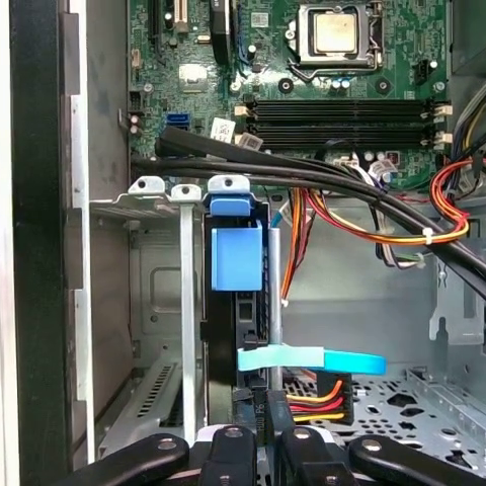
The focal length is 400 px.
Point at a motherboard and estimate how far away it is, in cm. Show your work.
Pixel: (300, 75)
Edge pixels: (130, 95), (447, 95)
Size in pixels = 447 - 130 = 317 px
Physical size ≈ 24.4 cm
Depth = focal length · physical size / size in pixels = 400 · 24.4 / 317 = 30.8 cm
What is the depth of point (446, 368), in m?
0.32
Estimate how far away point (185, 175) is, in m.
0.25
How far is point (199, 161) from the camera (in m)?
0.24
